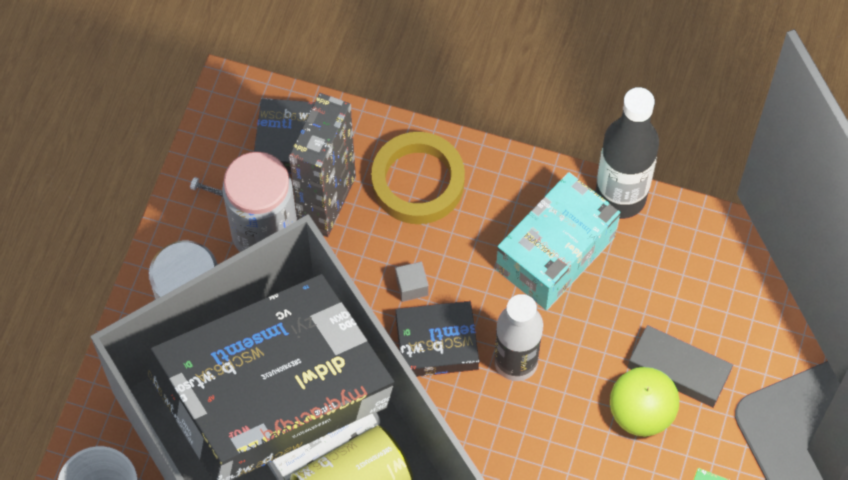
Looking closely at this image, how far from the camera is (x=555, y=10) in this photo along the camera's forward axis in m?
3.506

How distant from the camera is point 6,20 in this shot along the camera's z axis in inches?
137.81

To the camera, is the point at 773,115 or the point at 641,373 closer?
the point at 773,115

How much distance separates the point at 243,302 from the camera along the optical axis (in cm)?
232.4

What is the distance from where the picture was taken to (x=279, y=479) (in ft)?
7.245

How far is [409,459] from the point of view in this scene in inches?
90.86

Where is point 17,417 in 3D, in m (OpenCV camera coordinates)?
(-0.614, 0.268, 3.220)

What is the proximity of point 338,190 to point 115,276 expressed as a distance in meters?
1.016

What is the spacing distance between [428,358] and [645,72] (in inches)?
49.22

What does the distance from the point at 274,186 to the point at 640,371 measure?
44.0cm

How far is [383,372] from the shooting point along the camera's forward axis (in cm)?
217.1

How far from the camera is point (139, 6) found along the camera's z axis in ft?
11.518

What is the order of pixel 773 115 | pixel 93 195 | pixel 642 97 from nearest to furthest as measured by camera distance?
pixel 773 115
pixel 642 97
pixel 93 195

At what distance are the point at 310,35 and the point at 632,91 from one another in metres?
1.331

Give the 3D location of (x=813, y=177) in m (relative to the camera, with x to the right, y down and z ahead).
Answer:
(0.374, -0.060, 2.048)

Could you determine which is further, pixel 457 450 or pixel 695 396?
pixel 695 396

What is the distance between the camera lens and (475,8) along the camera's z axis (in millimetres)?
3508
